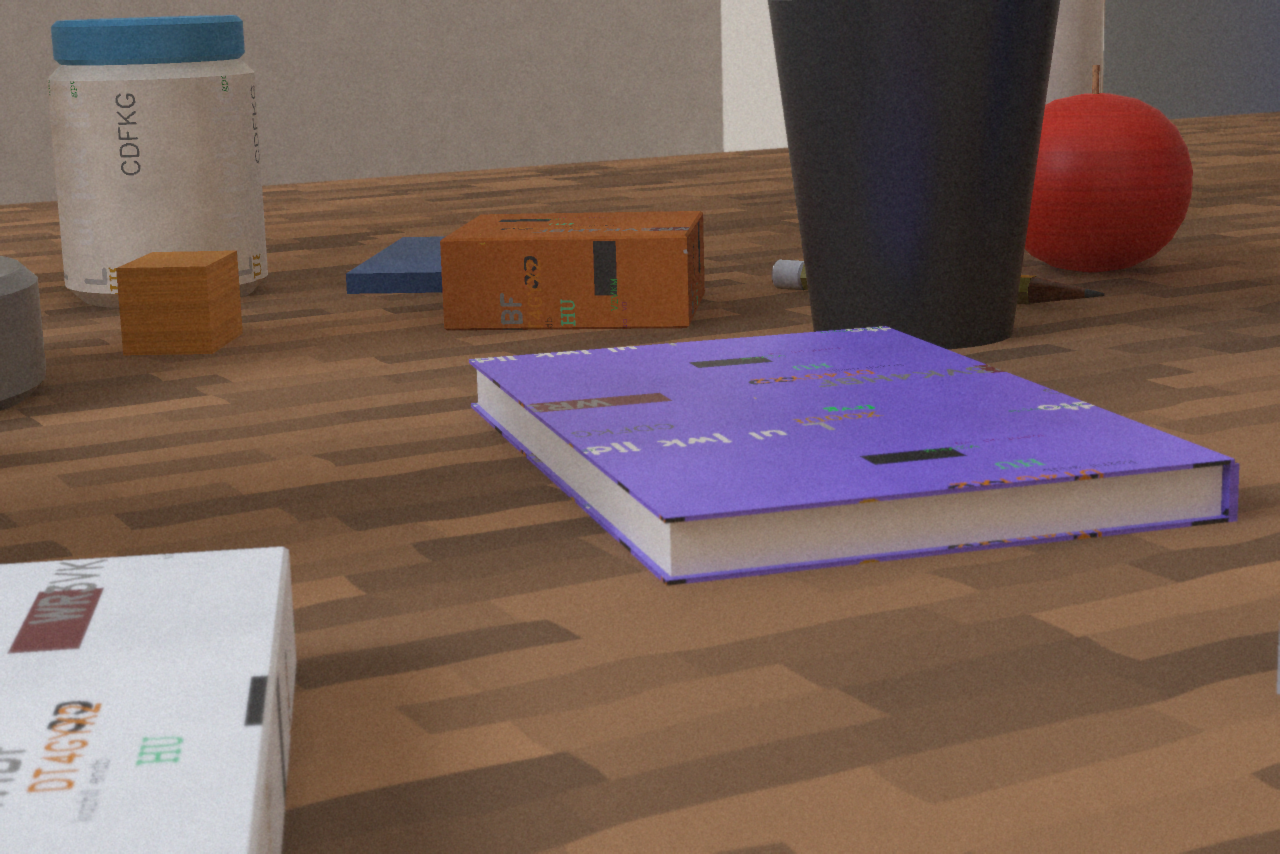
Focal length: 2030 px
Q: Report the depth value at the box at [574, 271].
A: 638 millimeters
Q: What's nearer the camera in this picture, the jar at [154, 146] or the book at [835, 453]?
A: The book
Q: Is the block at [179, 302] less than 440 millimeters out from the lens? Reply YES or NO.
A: NO
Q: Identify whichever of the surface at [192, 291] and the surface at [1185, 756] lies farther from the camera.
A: The surface at [192, 291]
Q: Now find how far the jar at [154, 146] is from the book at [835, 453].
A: 363 millimeters
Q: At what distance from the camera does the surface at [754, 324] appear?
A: 642 millimeters
